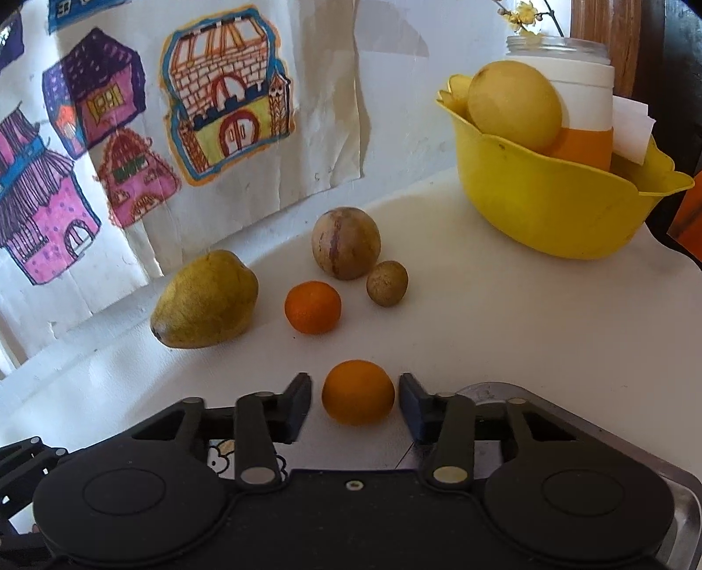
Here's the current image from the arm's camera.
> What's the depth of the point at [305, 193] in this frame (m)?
0.247 metres.
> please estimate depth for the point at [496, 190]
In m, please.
0.204 metres.
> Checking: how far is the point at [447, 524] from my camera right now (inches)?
1.7 inches.
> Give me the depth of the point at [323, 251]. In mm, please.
215 millimetres.
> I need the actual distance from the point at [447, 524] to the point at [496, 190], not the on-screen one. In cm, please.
21.4 centimetres.
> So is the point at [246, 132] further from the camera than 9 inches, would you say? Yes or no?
No.
